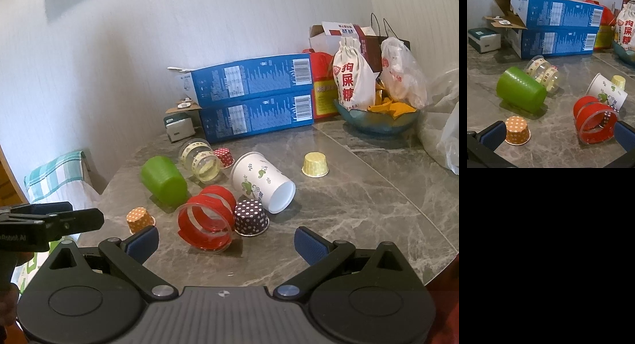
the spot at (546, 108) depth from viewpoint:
35.2 cm
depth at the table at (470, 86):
38.4 cm
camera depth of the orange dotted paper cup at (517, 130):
25.4 cm
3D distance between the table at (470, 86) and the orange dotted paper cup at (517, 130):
20.8 cm
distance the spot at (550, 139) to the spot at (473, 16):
60.0 cm
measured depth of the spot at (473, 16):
60.8 cm
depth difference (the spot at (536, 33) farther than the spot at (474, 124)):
23.2 cm
